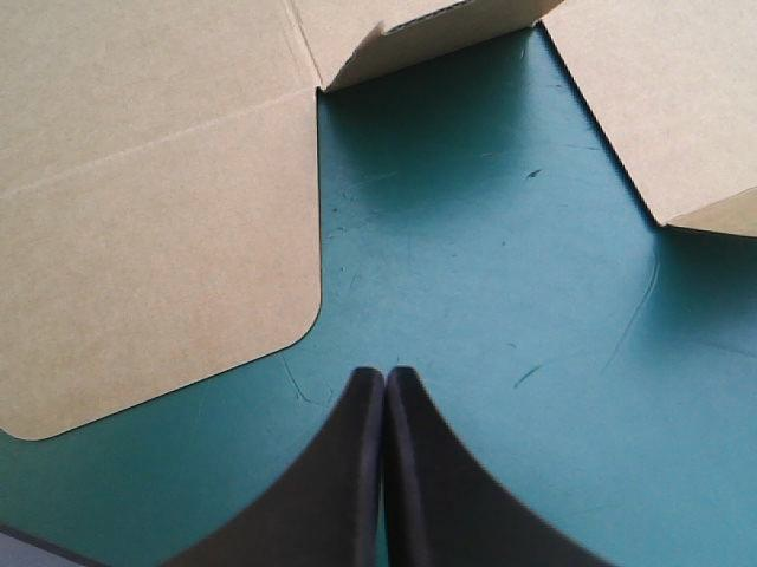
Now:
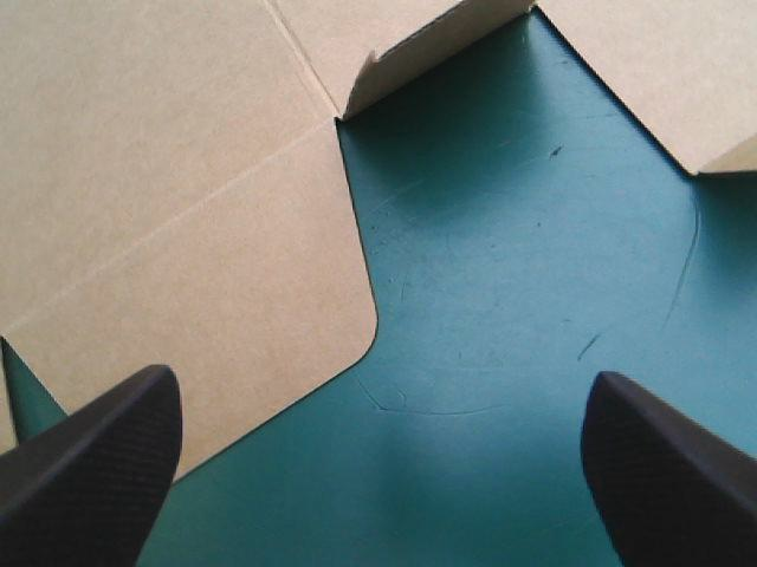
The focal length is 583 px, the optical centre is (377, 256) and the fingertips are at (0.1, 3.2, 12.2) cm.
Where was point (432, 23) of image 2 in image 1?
[449, 8]
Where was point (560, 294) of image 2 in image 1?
[509, 318]
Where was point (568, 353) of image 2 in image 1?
[505, 379]
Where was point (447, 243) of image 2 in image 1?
[408, 243]
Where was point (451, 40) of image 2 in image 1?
[456, 34]
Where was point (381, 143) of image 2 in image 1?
[360, 125]
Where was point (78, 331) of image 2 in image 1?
out of view
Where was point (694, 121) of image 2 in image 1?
[672, 172]
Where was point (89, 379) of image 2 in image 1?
out of view
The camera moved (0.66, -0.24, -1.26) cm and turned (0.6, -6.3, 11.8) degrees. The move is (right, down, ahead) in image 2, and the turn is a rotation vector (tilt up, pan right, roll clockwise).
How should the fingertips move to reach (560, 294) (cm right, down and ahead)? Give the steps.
Same point in image 1: (509, 318)
Lens distortion: small
Without the rotation = (509, 318) rotated by (-0.6, 6.3, -11.8) degrees = (589, 290)
Shift in x = 589 - 560 = 29 px
Pixels from centre = 589 - 377 = 212 px
Depth = (focal length × move right - pixels from centre × move ahead) / shift = (583 × 0.66 - 212 × (-1.26)) / 29 = (384.78 - (-267.12)) / 29 = 651.9 / 29 = 22.5 cm
Right of the camera = (x - centre x) × depth / focal length = (560 - 377) × 22.5 / 583 = 7.1 cm
Down from the camera = (y - centre y) × depth / focal length = (294 - 256) × 22.5 / 583 = 1.5 cm
Offset = (right, down, depth) - fingertips = (7.1, 1.5, 22.5) - (0.1, 3.2, 12.2) = (7.0, -1.7, 10.3) cm
Between the fingers? no
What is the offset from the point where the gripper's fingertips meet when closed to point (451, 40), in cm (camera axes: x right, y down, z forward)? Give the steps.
Same point in image 1: (456, 34)
Lens distortion: small
Without the rotation = (456, 34) rotated by (-0.6, 6.3, -11.8) degrees = (474, 19)
Shift in x = 474 - 451 = 23 px
Pixels from centre = 474 - 377 = 97 px
Depth = (focal length × move right - pixels from centre × move ahead) / shift = (583 × 0.66 - 97 × (-1.26)) / 23 = (384.78 - (-122.22)) / 23 = 507 / 23 = 22.0 cm
Right of the camera = (x - centre x) × depth / focal length = (451 - 377) × 22.0 / 583 = 2.8 cm
Down from the camera = (y - centre y) × depth / focal length = (40 - 256) × 22.0 / 583 = -8.2 cm
Offset = (right, down, depth) - fingertips = (2.8, -8.2, 22.0) - (0.1, 3.2, 12.2) = (2.7, -11.4, 9.8) cm
Between the fingers? no
